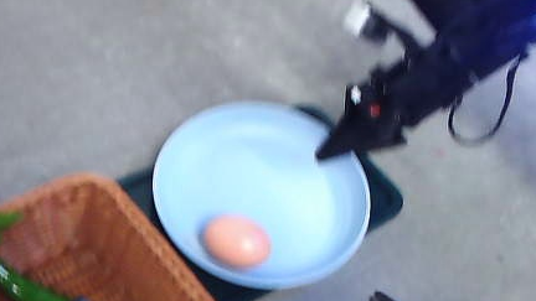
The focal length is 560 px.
Is the egg's width bigger than 10 cm? Return a boolean.
false
Is the plate's width bigger than 40 cm? Return a boolean.
false
For this image, determine the depth of the egg. Give it in centimeters. Answer in a sentence.
Along the camera's viewing axis, the egg is 48 cm out.
Which object has the greater depth, the basket or the plate? Answer in a sentence.
In this photo, of the basket and the plate, the more distant one is the plate.
